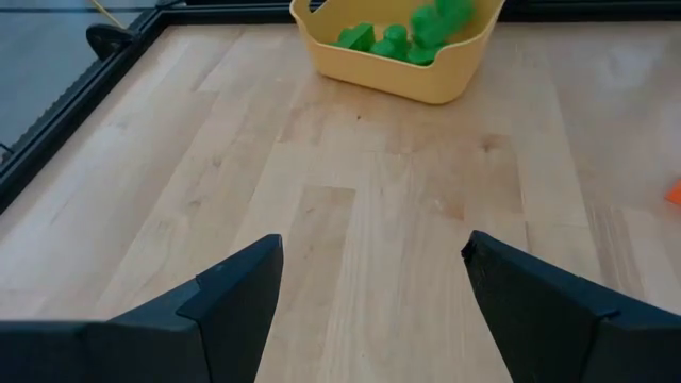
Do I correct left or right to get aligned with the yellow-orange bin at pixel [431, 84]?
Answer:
right
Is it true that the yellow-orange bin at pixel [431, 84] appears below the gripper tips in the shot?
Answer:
no
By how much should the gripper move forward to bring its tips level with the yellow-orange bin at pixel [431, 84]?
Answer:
25.7 centimeters
